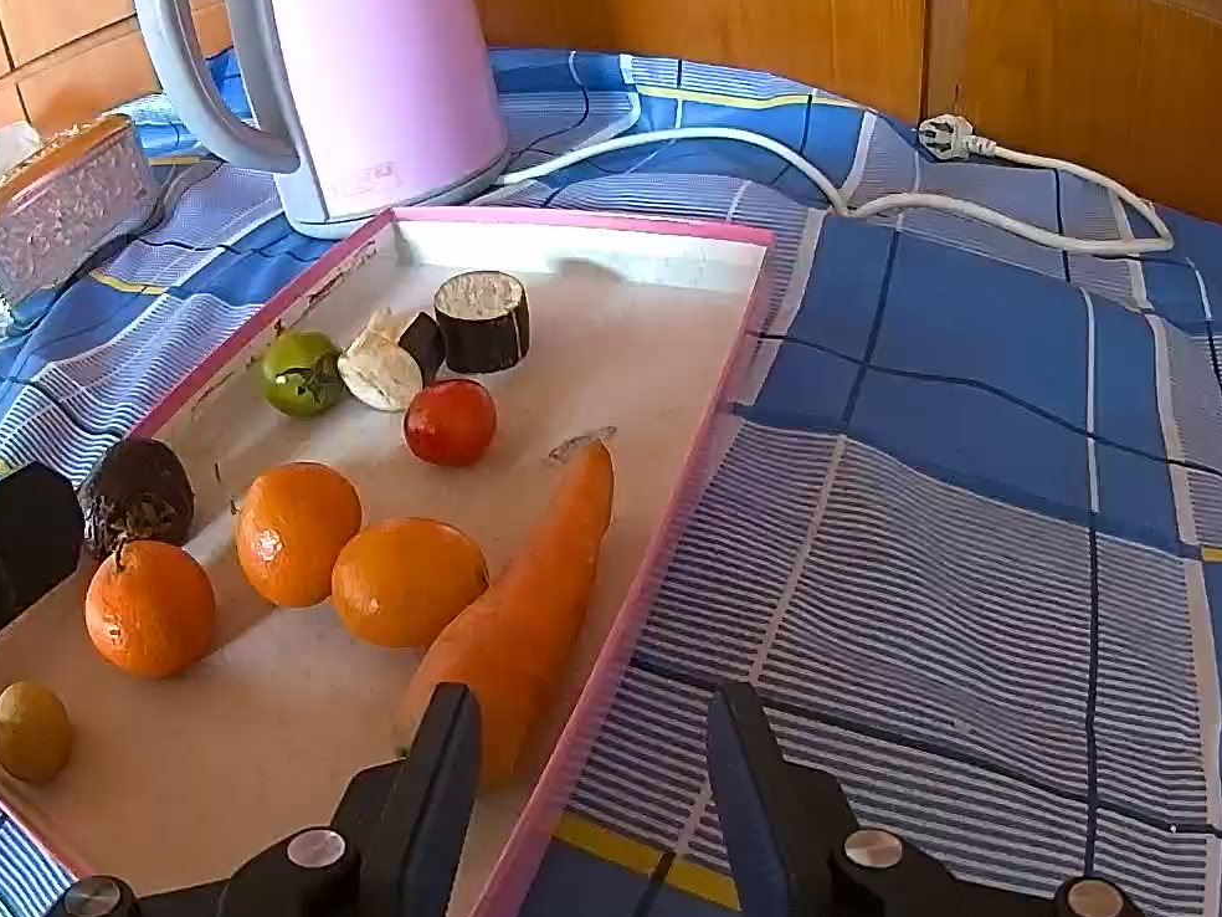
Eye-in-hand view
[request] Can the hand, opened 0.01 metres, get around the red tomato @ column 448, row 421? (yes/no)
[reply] no
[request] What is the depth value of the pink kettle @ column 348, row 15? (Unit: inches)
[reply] 12.2 inches
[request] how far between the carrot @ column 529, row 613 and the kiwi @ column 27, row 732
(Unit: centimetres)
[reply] 14.5 centimetres
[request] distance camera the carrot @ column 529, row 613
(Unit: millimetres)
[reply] 172 millimetres
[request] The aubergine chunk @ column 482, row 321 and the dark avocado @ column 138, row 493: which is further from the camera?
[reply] the aubergine chunk
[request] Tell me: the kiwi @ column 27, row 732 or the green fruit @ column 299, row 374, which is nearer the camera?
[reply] the kiwi
